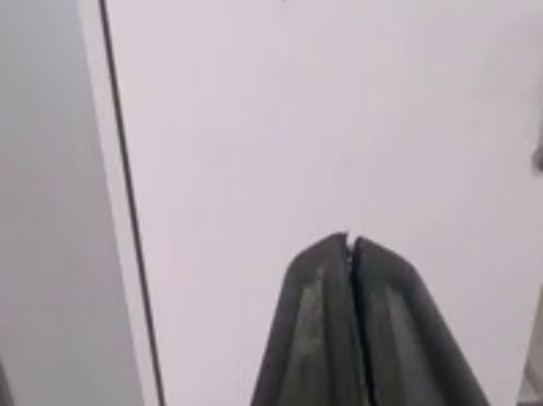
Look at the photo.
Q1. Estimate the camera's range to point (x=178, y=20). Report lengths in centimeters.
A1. 43.3 centimeters.

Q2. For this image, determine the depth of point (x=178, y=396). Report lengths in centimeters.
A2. 56.8 centimeters.

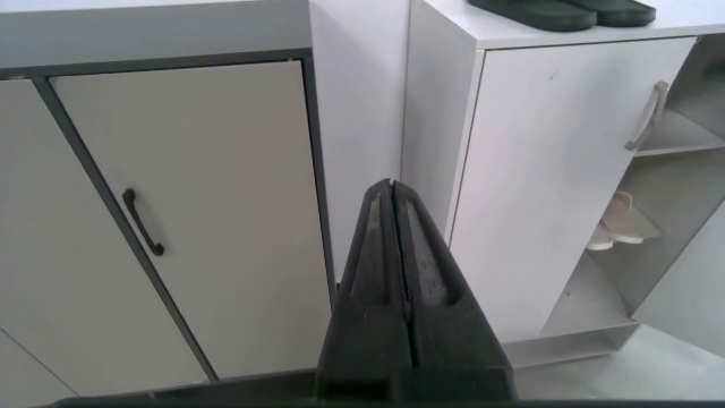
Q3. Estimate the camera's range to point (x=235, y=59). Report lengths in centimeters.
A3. 36.0 centimeters.

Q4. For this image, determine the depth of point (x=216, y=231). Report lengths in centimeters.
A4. 48.7 centimeters.

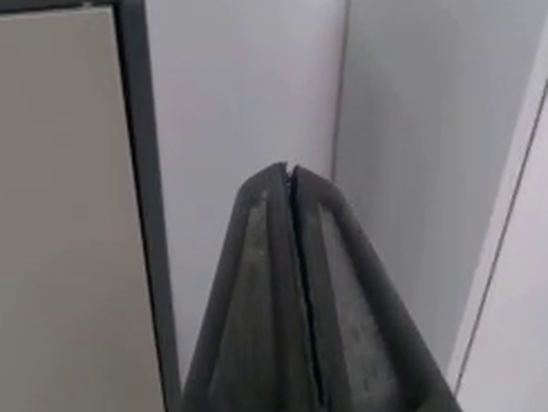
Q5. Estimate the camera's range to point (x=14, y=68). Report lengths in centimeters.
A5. 29.8 centimeters.

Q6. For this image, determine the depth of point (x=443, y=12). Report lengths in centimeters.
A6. 41.5 centimeters.

